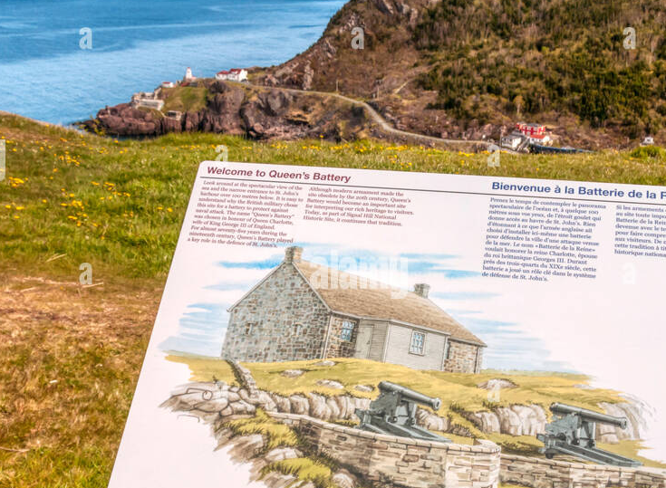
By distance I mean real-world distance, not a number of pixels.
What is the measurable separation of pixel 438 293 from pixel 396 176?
80cm

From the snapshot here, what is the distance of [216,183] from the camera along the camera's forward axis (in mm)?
4184

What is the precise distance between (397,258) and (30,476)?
411cm

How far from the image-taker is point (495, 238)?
3.54 meters

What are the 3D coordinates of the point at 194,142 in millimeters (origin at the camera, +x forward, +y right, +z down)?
(22713, -4491, -3240)

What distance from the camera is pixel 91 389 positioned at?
7.15m

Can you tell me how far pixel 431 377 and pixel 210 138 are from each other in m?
21.5

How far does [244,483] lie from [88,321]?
6025mm

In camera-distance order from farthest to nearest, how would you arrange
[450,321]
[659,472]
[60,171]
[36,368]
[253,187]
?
[60,171]
[36,368]
[253,187]
[450,321]
[659,472]

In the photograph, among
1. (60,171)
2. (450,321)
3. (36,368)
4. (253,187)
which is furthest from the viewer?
(60,171)

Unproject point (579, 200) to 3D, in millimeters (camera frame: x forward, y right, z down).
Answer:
(3553, 1298, -224)

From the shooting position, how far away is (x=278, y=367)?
3487 mm

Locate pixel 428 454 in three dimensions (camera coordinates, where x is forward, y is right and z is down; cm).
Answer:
(305, 44, 98)

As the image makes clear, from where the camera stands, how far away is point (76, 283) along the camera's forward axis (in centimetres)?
986

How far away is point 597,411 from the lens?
2.93 meters

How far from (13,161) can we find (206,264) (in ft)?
43.1

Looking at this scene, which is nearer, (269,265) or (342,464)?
(342,464)

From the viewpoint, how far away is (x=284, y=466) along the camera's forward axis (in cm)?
317

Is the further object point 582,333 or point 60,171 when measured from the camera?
point 60,171

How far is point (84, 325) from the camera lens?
8.47 m

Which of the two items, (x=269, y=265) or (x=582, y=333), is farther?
(x=269, y=265)

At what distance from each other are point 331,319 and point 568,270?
121 centimetres

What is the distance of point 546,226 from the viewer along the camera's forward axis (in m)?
3.50
